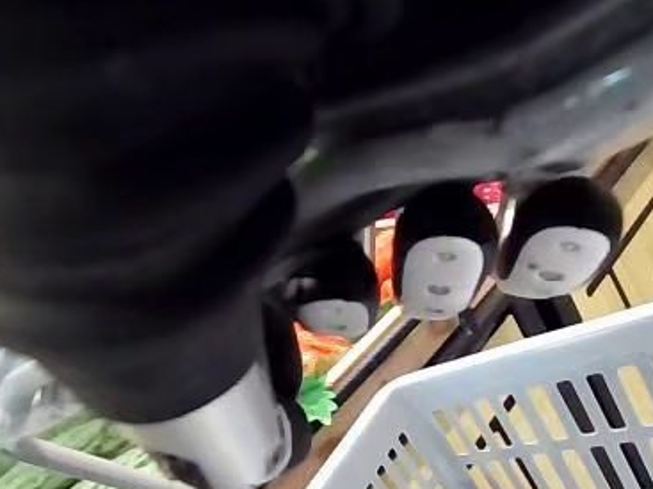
Estimate depth: the surface at (516,153).
3.0 inches

Which of the surface at (614,136) and the surface at (443,448) is at the front, depth-wise?
The surface at (614,136)

What's the depth of the surface at (383,105) in this frame?
2.9 inches

Tell me which of the surface at (545,175) and the surface at (559,459) sits nearer to the lens.
The surface at (545,175)

